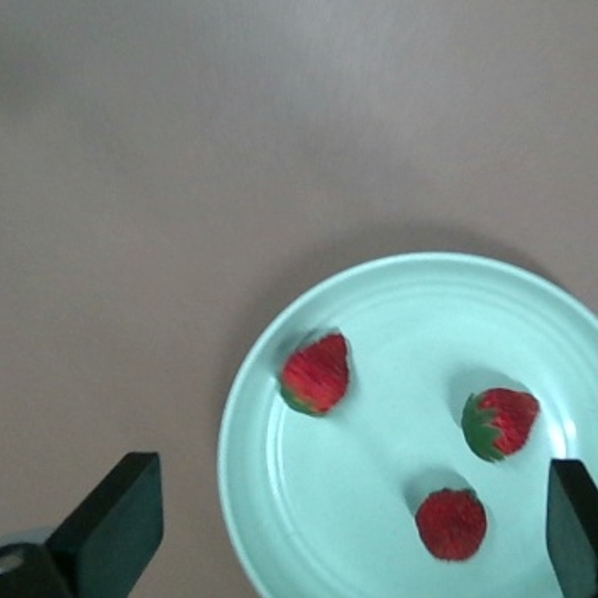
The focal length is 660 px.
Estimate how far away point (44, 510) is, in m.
0.338
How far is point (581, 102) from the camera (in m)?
0.302
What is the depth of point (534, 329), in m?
0.300
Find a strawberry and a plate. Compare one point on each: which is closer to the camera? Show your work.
Strawberry: pixel (498, 415), depth ≈ 28.1 cm
Plate: pixel (321, 493), depth ≈ 31.7 cm
Depths: 28.1 < 31.7
Closer to the camera: strawberry
